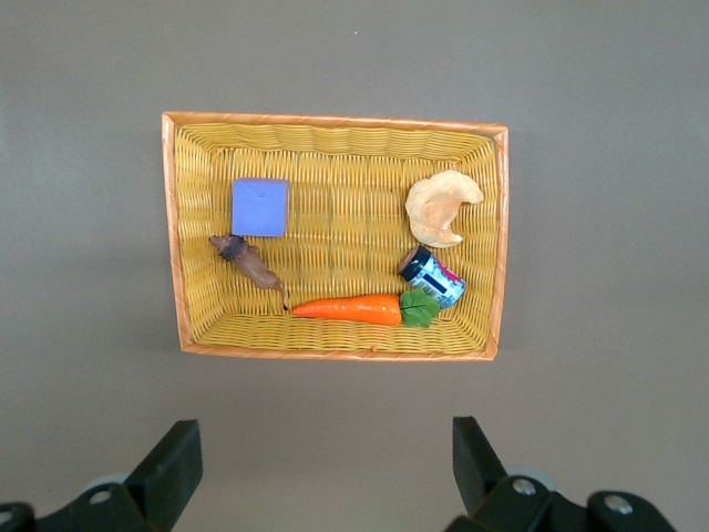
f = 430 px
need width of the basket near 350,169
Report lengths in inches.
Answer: About 15.4 inches.
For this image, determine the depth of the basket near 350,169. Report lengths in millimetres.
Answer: About 541 millimetres.
